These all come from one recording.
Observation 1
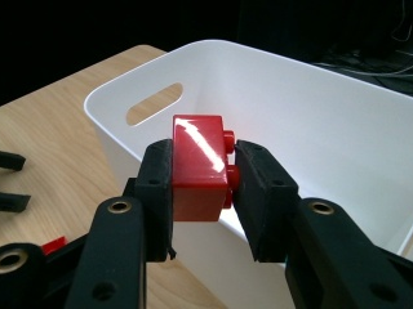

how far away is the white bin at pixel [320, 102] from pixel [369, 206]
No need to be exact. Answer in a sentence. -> Pixel [369, 206] and the white bin at pixel [320, 102] are 115 millimetres apart.
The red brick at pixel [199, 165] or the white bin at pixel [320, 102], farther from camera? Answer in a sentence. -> Of the pair the red brick at pixel [199, 165] and the white bin at pixel [320, 102], the one farther out is the white bin.
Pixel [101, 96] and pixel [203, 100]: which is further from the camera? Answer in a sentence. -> As for pixel [101, 96] and pixel [203, 100], the farther away is pixel [203, 100].
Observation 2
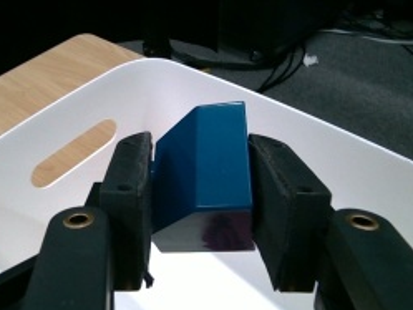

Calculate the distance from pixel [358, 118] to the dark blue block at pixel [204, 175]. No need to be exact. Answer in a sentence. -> The straight-line distance between pixel [358, 118] and the dark blue block at pixel [204, 175] is 1503 millimetres.
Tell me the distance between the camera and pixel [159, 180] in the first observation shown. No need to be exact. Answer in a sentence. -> The camera is separated from pixel [159, 180] in the first observation shown by 77 millimetres.
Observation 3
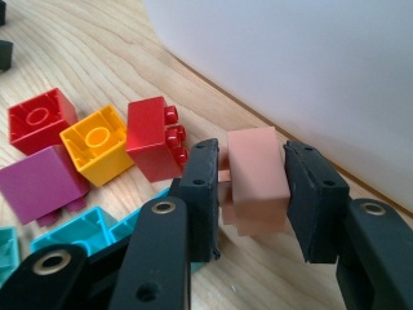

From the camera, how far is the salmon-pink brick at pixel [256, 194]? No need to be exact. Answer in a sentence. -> The depth of the salmon-pink brick at pixel [256, 194] is 89 millimetres.
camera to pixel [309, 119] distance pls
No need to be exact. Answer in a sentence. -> The camera is separated from pixel [309, 119] by 119 millimetres.
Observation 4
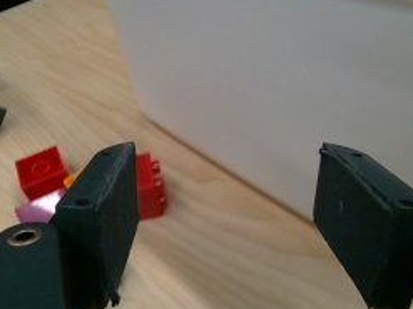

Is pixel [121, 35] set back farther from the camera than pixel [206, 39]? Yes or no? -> Yes
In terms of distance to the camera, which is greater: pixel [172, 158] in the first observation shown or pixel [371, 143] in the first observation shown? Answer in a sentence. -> Ranking pixel [172, 158] in the first observation shown and pixel [371, 143] in the first observation shown by depth, the farther comes out as pixel [371, 143] in the first observation shown.
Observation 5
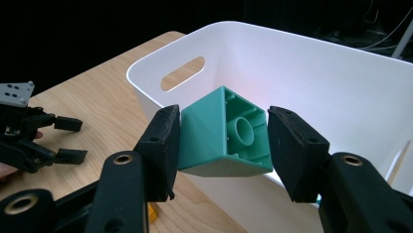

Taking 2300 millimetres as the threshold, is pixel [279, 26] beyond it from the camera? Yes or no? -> No
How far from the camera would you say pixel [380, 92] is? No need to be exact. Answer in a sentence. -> From the lens, pixel [380, 92] is about 218 millimetres away.
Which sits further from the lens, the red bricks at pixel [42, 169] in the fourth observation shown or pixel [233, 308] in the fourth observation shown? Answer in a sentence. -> Of the two, pixel [233, 308] in the fourth observation shown and the red bricks at pixel [42, 169] in the fourth observation shown, the farther is the red bricks at pixel [42, 169] in the fourth observation shown.
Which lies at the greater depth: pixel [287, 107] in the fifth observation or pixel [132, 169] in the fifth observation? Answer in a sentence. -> Out of pixel [287, 107] in the fifth observation and pixel [132, 169] in the fifth observation, the one further from the camera is pixel [287, 107] in the fifth observation.
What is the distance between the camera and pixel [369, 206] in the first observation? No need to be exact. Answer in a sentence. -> The camera is separated from pixel [369, 206] in the first observation by 290 millimetres.
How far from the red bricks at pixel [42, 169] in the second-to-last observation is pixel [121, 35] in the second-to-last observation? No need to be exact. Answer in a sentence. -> As the crow flies, pixel [121, 35] in the second-to-last observation to the red bricks at pixel [42, 169] in the second-to-last observation is 111 millimetres.
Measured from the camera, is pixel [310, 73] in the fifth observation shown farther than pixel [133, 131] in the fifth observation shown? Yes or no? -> No
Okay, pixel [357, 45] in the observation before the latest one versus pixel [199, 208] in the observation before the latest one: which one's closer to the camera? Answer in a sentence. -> Looking at pixel [357, 45] in the observation before the latest one and pixel [199, 208] in the observation before the latest one, what sits nearer the lens is pixel [357, 45] in the observation before the latest one.
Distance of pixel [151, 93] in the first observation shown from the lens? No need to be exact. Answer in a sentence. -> From the look of it, pixel [151, 93] in the first observation shown is 300 millimetres from the camera.
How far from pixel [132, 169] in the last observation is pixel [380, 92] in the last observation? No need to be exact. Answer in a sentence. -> The distance of pixel [380, 92] in the last observation from pixel [132, 169] in the last observation is about 255 millimetres.
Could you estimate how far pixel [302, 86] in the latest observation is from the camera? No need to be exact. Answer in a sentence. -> From where the picture was taken, pixel [302, 86] in the latest observation is about 281 millimetres away.
